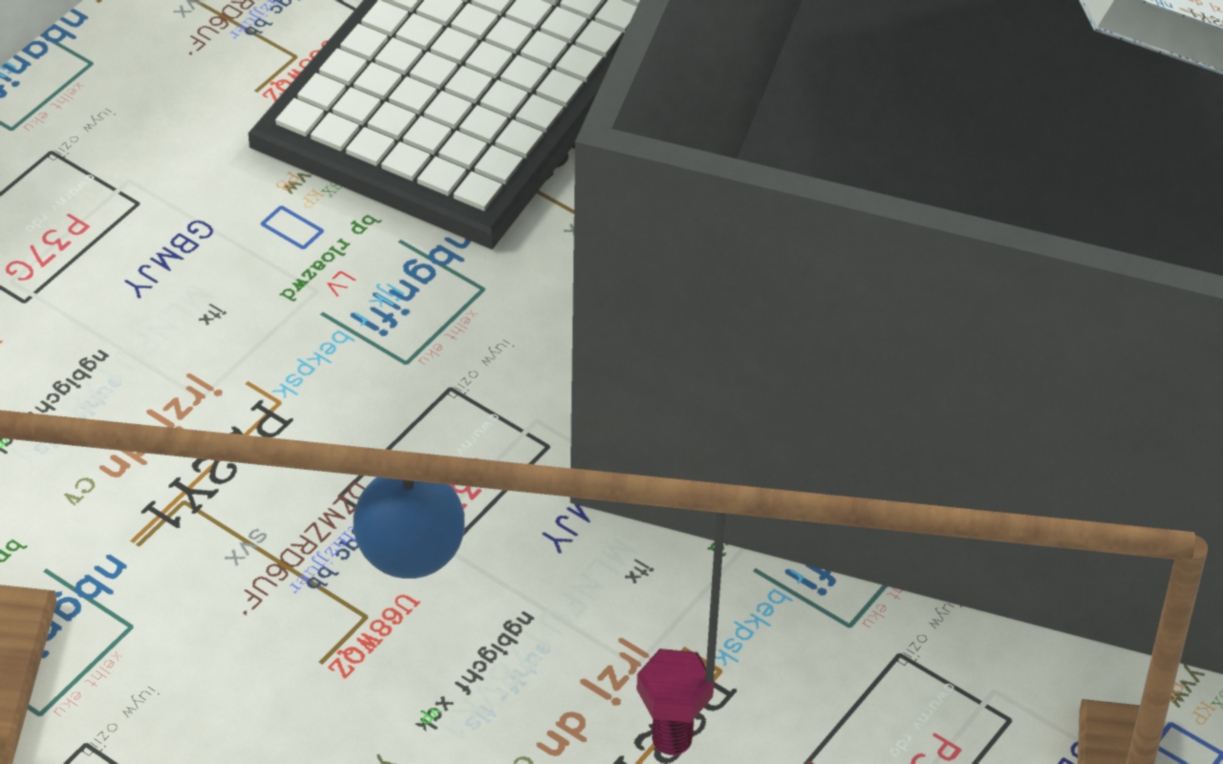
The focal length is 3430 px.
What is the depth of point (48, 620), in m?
1.407
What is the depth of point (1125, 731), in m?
1.376
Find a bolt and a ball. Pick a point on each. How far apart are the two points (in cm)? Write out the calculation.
Bolt: at (674, 697), depth ≈ 126.4 cm
Ball: at (408, 526), depth ≈ 119.8 cm
Offset across the image ≈ 11.5 cm
Depth offset = 126.4 - 119.8 = 6.6 cm
Distance = √(offset across the image² + depth offset²) = √(11.5² + 6.6²) = 13.3 cm
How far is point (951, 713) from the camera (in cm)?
139.5
